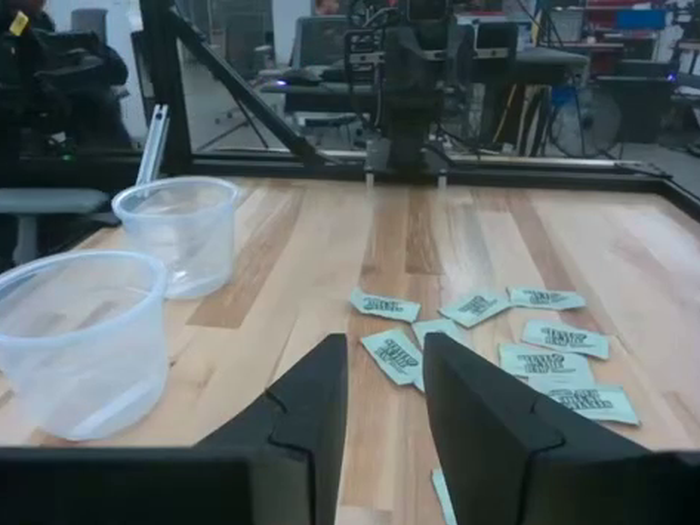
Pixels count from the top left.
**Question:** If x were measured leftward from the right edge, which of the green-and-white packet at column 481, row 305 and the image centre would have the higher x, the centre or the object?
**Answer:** the centre

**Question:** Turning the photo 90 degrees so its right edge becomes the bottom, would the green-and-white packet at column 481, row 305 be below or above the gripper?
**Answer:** below

